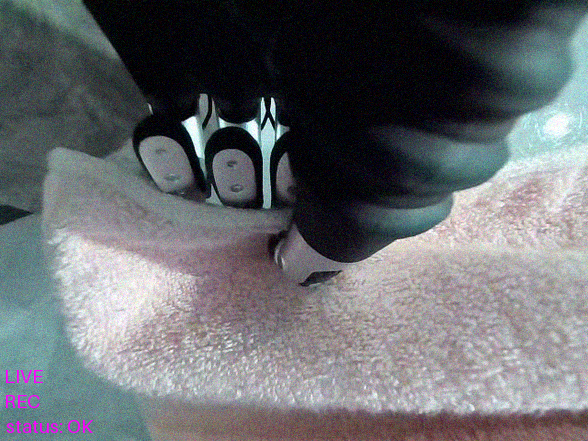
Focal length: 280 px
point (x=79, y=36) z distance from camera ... 12 centimeters
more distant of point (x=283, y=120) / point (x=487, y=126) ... point (x=283, y=120)
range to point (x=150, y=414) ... 10 centimeters
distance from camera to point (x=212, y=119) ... 11 centimeters
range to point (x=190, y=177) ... 10 centimeters
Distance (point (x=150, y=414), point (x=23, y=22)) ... 16 centimeters
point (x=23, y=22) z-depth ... 11 centimeters
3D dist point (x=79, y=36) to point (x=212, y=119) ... 8 centimeters
